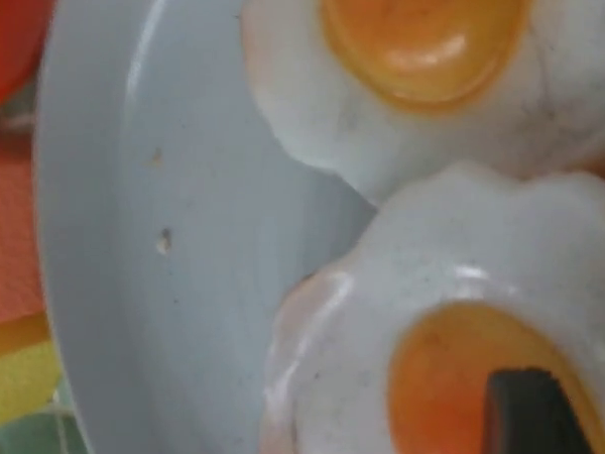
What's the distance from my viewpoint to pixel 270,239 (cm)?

18.6

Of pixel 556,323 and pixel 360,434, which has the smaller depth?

pixel 556,323

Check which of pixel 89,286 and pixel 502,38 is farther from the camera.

pixel 89,286

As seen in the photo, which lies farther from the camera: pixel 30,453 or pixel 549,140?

pixel 30,453

